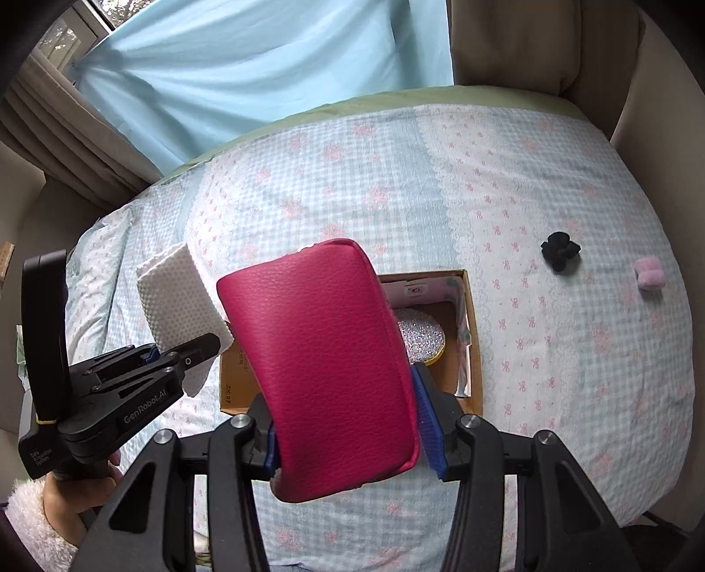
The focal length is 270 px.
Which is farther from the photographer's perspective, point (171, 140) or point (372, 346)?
point (171, 140)

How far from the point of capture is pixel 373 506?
30.8 cm

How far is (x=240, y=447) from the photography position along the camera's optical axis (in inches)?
2.81

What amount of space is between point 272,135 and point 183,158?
69.3cm

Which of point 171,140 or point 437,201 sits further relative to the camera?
point 171,140

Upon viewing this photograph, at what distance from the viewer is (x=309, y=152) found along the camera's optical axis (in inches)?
21.13

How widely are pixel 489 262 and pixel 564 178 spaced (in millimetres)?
270

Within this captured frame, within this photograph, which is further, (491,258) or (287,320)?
(491,258)

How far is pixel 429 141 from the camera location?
46.6 centimetres

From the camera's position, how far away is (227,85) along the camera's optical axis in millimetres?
635

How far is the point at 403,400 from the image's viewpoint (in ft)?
0.326

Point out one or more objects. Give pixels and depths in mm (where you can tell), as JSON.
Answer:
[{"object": "black scrunchie", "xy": [560, 251], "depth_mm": 315}, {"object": "magenta pouch", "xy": [321, 365], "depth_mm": 96}, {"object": "fleecy cuff", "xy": [37, 519]}, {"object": "bed", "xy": [550, 185], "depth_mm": 374}]

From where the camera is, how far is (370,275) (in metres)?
0.112

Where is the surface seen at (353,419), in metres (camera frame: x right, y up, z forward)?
(0.000, -0.043, 0.093)

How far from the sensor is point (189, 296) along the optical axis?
0.548ft

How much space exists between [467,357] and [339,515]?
30.1 centimetres

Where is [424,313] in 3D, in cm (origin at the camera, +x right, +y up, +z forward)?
(9.8, -1.6, 36.4)

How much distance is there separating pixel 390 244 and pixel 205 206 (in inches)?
19.39
